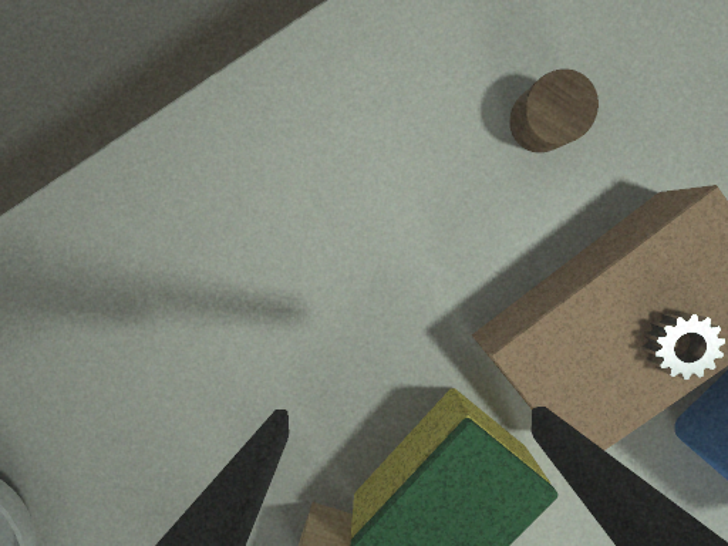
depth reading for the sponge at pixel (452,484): 0.180 meters.
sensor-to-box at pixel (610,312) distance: 0.173 meters.
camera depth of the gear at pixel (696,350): 0.170 meters.
